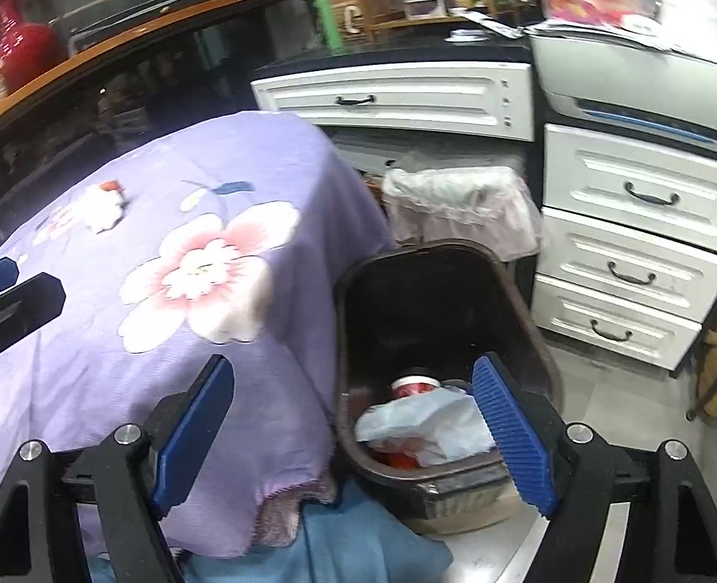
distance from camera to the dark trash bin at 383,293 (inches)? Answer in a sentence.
The distance between the camera and the dark trash bin at 383,293 comes out to 20.4 inches.
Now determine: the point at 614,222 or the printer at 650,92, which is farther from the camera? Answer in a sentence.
Of the point at 614,222 and the printer at 650,92, the camera is farther from the point at 614,222.
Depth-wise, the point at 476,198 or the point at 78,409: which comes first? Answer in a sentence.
Between the point at 476,198 and the point at 78,409, the one more in the foreground is the point at 78,409.
